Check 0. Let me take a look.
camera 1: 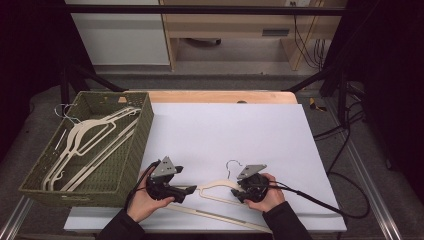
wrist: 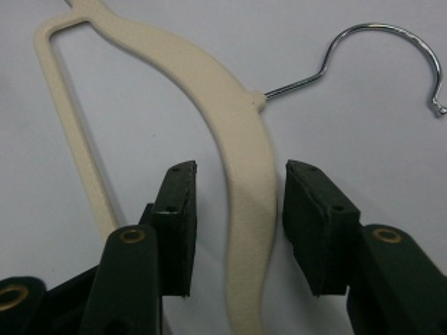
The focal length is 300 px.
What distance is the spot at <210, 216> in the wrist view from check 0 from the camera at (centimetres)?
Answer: 10.8
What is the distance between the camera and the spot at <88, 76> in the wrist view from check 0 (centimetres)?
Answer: 12.8
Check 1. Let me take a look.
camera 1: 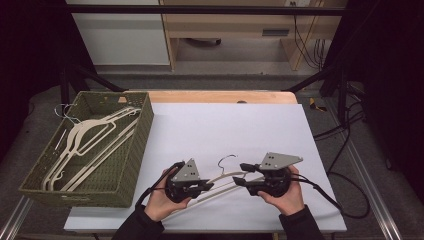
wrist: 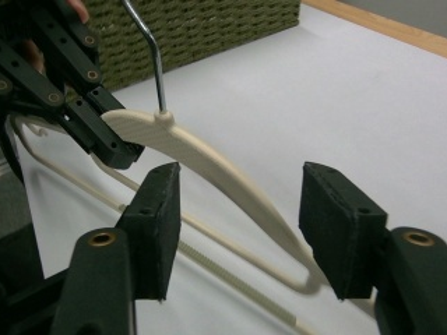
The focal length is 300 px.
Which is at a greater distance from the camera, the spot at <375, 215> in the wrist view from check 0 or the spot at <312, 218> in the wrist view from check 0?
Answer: spot at <375, 215> in the wrist view from check 0
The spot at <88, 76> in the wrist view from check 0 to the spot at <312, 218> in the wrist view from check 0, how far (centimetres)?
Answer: 10.9
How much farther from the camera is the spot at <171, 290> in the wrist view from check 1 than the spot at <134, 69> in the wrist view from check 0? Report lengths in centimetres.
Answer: 7.9
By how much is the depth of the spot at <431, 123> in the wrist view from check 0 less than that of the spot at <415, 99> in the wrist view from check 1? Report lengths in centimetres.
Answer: 21.3
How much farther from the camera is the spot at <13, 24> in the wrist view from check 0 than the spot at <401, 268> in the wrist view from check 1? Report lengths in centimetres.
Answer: 7.4
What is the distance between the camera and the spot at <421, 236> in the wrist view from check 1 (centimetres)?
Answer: 6.9
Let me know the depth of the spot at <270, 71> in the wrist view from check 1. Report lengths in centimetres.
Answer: 39.0
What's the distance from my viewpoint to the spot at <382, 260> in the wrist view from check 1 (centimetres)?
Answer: 7.2
